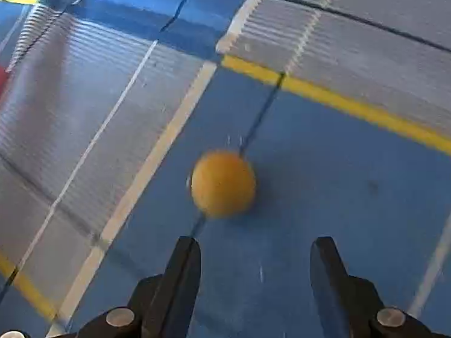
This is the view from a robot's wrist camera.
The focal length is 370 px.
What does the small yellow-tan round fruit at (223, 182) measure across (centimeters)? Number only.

2.7

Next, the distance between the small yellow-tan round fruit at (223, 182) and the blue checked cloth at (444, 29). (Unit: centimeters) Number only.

13.0

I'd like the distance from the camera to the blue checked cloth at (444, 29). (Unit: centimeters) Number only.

16.1

